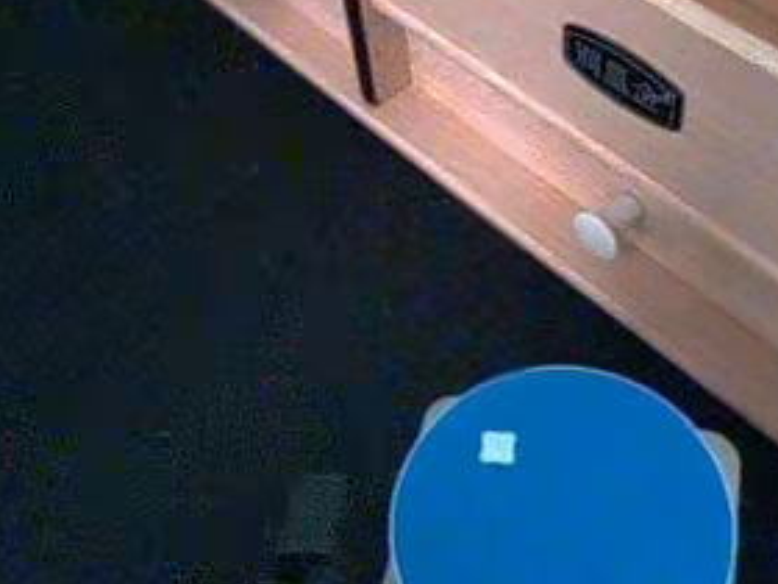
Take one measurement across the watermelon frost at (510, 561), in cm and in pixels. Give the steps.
True size ~ 5.2 cm
Opposite edges: (387, 561), (737, 561)
Size in the image = 737 - 387 = 350 px
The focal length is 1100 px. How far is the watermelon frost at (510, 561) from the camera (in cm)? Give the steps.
Depth = focal length * true size / size in the image = 1100 * 5.2 / 350 = 16.3 cm
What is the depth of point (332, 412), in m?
0.244
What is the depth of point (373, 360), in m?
0.252
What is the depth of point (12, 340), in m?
0.258
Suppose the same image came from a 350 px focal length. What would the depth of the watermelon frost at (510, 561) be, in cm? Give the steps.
Depth = focal length * true size / size in the image = 350 * 5.2 / 350 = 5.2 cm
